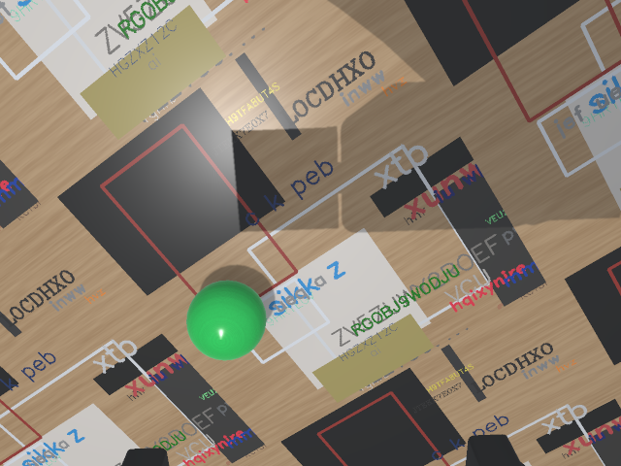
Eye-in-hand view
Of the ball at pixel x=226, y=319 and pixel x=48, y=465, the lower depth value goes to the ball at pixel x=226, y=319.
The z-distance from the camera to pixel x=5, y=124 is 9 inches.
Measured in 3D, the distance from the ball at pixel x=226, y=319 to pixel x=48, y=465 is 7 inches.
